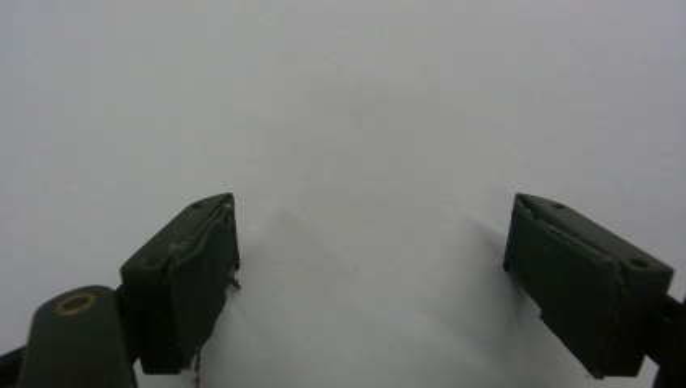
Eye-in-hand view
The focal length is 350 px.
Which is nearest the camera out of the point at x=442, y=147 and the point at x=445, y=316? Answer in a sentence.
The point at x=445, y=316 sits closer.

Let me know the depth of the point at x=306, y=246. Give it in inches. Tell me briefly.
About 4.3 inches from the camera.

Is the point at x=356, y=159 farther from the camera than the point at x=605, y=345, or is it the other way around? Answer in a sentence.
The point at x=356, y=159 sits farther back.

